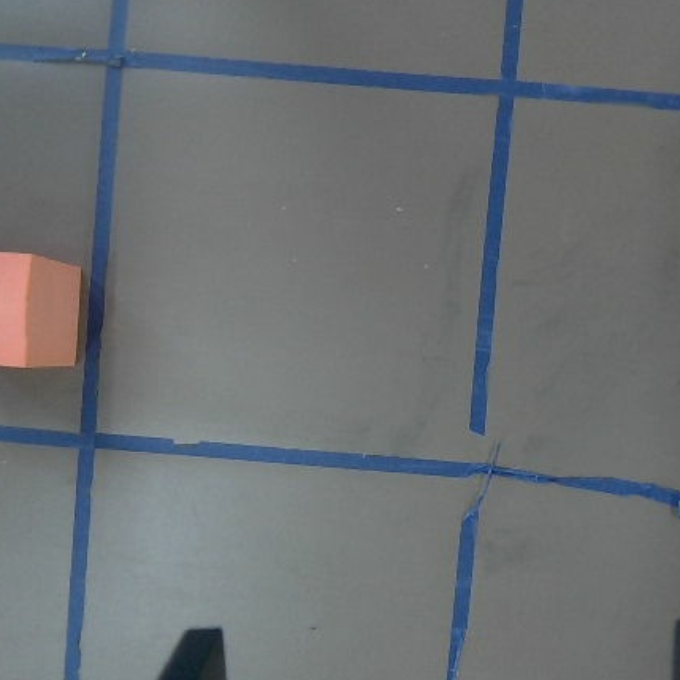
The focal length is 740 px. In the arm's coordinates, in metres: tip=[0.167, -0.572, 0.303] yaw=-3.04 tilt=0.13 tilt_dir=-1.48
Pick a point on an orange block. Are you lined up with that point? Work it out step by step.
Orange block: at (3, 309)
Spot straight below the gripper: (413, 479)
Error right in the image ~ -0.222 m
Error up in the image ~ 0.103 m
Image right, in the arm's axes = (cos(yaw), sin(yaw)) = (cos(-3.04), sin(-3.04)) = (-0.995, -0.101)
Image up, in the arm's axes = (-sin(yaw), cos(yaw)) = (0.101, -0.995)
Move = error right * image right + error up * image up = -0.222 * (-0.995, -0.101) + 0.103 * (0.101, -0.995) = (0.231, -0.080) m
New position = tip + move = (0.167, -0.572) + (0.231, -0.080) = (0.398, -0.652) m
Distance to move = sqrt(0.231**2 + (-0.080)**2) = 0.244 m
Lined up (within 0.02 m)? 0.244 >= 0.02, so no
